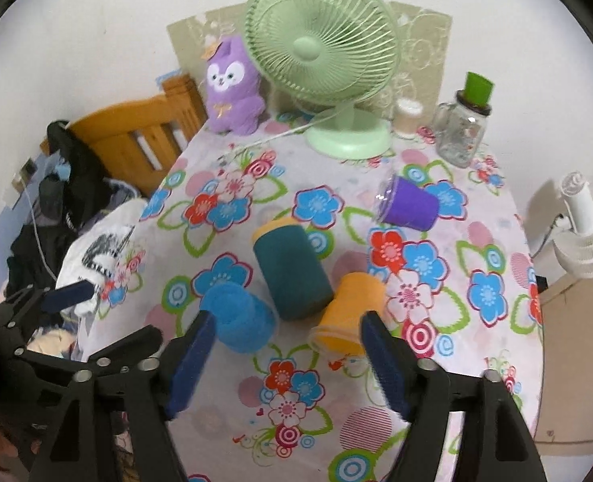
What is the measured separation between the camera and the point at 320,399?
0.228m

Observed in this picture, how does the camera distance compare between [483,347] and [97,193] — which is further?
[97,193]

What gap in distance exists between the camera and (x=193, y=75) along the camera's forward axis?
1.534 ft

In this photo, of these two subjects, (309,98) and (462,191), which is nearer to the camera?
(309,98)

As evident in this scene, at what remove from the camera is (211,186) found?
0.418 meters

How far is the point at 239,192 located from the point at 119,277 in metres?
0.256

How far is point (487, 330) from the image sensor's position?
0.239 metres

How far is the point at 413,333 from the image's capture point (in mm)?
255

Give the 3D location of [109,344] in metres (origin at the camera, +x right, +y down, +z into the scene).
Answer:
(-0.286, 0.155, 0.270)

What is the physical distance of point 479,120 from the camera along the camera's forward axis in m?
0.298

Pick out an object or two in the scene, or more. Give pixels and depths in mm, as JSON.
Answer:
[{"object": "purple cup", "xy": [407, 203], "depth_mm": 289}, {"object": "orange cup", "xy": [347, 313], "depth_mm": 217}, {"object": "blue cup", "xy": [238, 317], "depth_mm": 206}]

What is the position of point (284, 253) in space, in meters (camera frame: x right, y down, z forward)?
(-0.013, 0.013, 0.269)

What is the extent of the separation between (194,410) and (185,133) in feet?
2.082

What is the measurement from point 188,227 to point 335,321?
0.920 ft

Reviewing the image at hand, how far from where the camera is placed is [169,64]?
437mm

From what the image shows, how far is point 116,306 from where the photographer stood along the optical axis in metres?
0.305

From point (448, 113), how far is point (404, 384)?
47.1 centimetres

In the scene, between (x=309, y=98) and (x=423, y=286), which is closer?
(x=423, y=286)
